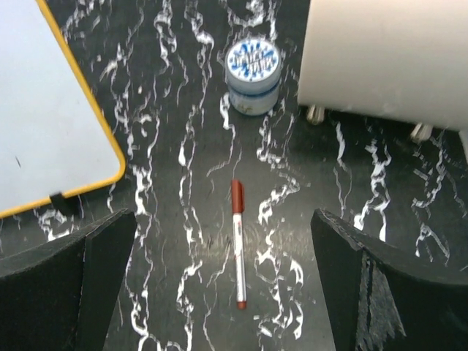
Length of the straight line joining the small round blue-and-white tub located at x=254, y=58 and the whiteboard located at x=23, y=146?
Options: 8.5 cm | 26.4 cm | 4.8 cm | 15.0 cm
26.4 cm
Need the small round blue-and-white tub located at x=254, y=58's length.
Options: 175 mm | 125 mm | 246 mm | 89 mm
89 mm
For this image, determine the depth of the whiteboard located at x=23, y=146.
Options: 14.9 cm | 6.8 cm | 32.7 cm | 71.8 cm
32.7 cm
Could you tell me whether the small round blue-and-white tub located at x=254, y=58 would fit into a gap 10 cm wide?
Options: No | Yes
Yes
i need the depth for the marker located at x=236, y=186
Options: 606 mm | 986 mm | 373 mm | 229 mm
373 mm
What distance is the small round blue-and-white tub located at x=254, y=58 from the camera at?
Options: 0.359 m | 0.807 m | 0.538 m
0.359 m
